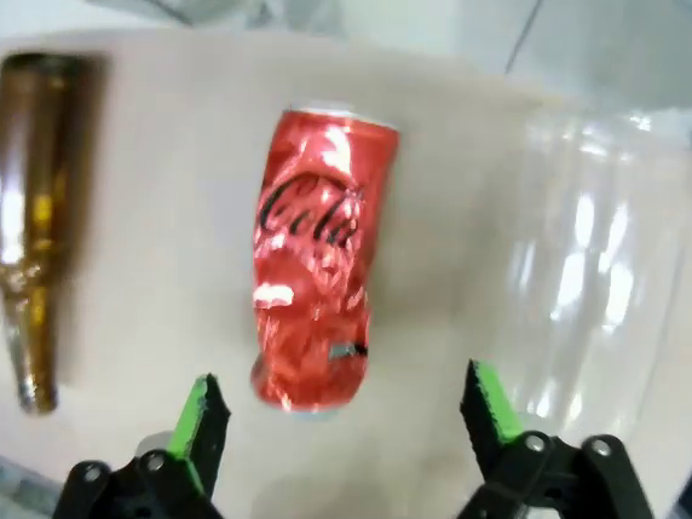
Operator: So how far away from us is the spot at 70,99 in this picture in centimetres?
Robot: 18.0 cm
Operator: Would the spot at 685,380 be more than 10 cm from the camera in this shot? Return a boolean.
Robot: True
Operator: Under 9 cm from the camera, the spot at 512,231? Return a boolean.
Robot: False
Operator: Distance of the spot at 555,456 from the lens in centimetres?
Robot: 10.0 cm
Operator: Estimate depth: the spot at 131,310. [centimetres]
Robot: 22.2 cm
